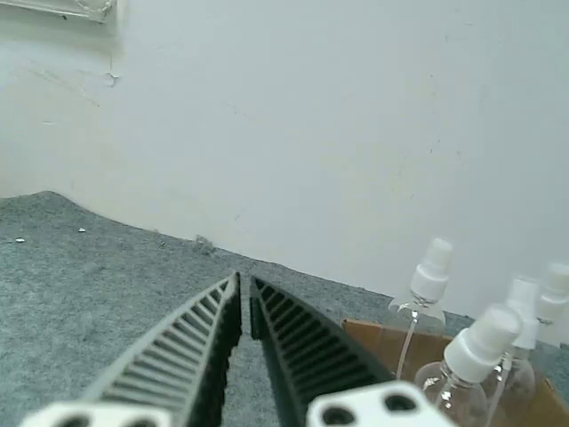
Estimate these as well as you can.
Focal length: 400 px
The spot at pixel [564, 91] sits 42.7 cm from the camera.
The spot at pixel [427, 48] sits 44.9 cm from the camera.
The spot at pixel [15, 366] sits 32.8 cm from the camera.
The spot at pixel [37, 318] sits 38.5 cm from the camera.
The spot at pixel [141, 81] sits 55.2 cm from the camera.
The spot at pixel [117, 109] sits 57.8 cm from the camera.
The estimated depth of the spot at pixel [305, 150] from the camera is 53.6 cm.
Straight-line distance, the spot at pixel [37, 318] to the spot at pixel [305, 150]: 35.6 cm.
